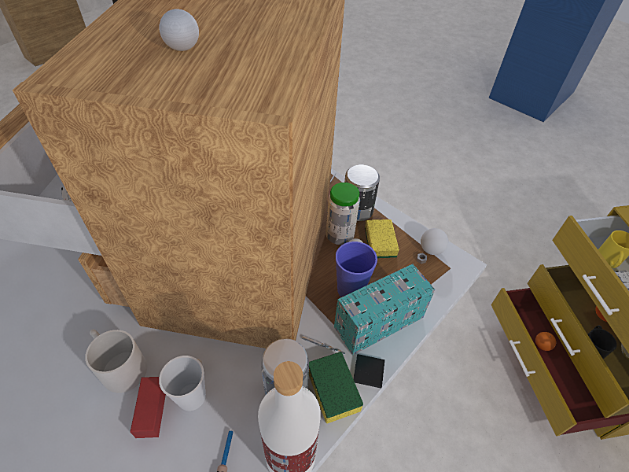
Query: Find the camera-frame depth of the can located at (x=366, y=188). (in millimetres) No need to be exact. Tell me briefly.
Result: It's 916 millimetres away.
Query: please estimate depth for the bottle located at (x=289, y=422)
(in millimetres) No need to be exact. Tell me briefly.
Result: 490 millimetres, roughly.
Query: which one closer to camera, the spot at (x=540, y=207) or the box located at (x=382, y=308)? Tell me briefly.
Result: The box located at (x=382, y=308) is nearer the lens.
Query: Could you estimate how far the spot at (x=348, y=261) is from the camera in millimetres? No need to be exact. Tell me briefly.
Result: Looks like 850 millimetres.
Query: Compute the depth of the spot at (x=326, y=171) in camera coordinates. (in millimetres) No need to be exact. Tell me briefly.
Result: Around 905 millimetres.
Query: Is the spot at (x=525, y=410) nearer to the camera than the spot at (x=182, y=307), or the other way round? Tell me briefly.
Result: That would be the spot at (x=182, y=307).
